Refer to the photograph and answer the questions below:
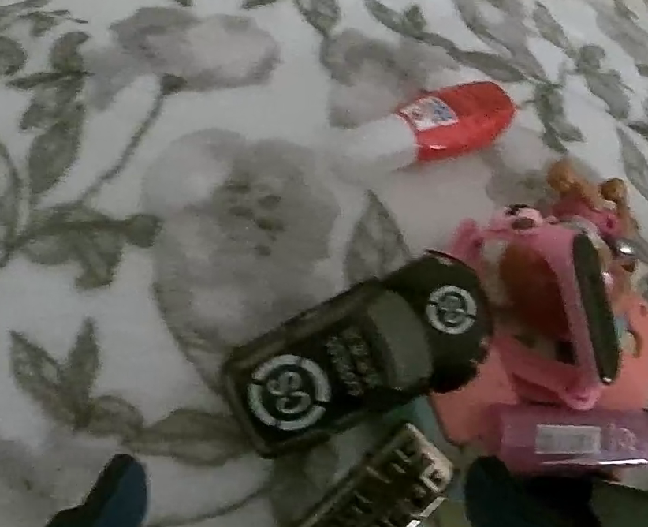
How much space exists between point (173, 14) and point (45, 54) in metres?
0.053

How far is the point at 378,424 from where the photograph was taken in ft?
0.461

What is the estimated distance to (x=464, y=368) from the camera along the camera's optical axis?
0.379 ft

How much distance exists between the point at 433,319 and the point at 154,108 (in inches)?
4.60

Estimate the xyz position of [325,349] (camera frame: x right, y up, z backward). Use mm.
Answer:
(0, -20, -110)

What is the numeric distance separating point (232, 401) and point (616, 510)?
4.90 inches

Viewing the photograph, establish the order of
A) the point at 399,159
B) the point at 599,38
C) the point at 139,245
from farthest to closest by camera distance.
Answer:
the point at 599,38
the point at 399,159
the point at 139,245

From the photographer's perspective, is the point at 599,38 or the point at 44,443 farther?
the point at 599,38

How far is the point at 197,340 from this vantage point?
0.448ft

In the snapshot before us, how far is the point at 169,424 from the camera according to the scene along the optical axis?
0.127m

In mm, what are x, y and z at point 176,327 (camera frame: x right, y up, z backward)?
(-43, -18, -136)

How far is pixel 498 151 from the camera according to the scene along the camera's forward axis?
18.8cm

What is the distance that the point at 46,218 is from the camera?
13.6 centimetres

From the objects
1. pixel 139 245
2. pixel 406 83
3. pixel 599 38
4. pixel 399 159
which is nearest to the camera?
pixel 139 245

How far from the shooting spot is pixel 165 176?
0.150 metres

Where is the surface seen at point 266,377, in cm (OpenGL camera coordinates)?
(-1.4, -2.7, -11.1)

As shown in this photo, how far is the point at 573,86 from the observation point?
0.722 feet

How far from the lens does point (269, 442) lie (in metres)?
0.112

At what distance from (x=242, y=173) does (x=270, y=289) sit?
40 mm

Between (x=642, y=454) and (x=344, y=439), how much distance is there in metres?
0.104

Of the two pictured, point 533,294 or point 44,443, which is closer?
point 44,443

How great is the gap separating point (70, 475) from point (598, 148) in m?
0.258

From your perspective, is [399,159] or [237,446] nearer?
[237,446]
